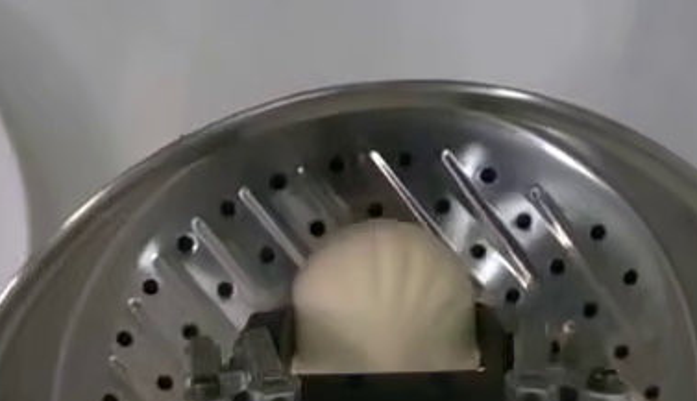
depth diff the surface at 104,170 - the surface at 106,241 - 15.5 cm
